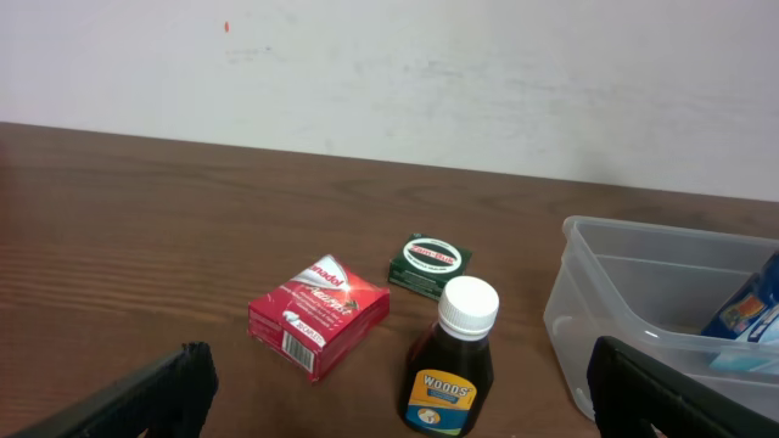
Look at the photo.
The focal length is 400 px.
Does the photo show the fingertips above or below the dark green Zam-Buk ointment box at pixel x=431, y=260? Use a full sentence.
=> In the photo, the fingertips are below the dark green Zam-Buk ointment box at pixel x=431, y=260.
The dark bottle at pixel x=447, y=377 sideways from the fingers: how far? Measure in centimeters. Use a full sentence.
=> Compared with the fingertips, the dark bottle at pixel x=447, y=377 sits off to the side by 3 centimeters right.
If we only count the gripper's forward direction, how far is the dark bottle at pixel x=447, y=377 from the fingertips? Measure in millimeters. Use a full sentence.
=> The forward distance from the fingertips along the approach axis to the dark bottle at pixel x=447, y=377 is 89 millimeters.
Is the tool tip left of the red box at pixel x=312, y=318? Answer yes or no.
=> no
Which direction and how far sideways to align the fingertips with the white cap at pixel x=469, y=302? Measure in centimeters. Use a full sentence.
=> Seen from the wrist camera, the white cap at pixel x=469, y=302 is offset from the fingertips by 4 centimeters right.
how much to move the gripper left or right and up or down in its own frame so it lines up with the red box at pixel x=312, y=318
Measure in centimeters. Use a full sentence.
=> The alignment correction needed for the red box at pixel x=312, y=318 in gripper coordinates is 6 centimeters left and 11 centimeters down.
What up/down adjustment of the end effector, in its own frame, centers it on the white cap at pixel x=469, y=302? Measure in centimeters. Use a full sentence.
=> The TCP, moving up or down in the tool frame to center on the white cap at pixel x=469, y=302, needs to go 6 centimeters down.
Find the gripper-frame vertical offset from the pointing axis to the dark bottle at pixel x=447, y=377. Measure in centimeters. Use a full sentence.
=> In the gripper's frame, the vertical correction needed to align with the dark bottle at pixel x=447, y=377 is 10 centimeters down.
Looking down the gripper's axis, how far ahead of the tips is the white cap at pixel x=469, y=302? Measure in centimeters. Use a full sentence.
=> The along-axis distance from the fingertips to the white cap at pixel x=469, y=302 works out to 9 centimeters.
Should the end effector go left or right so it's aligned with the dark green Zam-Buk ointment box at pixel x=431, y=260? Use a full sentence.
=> To grasp the dark green Zam-Buk ointment box at pixel x=431, y=260, the jaws have to slide right.
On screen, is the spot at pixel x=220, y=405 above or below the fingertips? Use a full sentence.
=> In the picture, the spot at pixel x=220, y=405 is below the fingertips.
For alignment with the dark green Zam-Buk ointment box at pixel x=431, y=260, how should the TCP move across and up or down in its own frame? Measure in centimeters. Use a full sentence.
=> To center the dark green Zam-Buk ointment box at pixel x=431, y=260 on the tool axis, the gripper moves 4 centimeters right and 13 centimeters down.
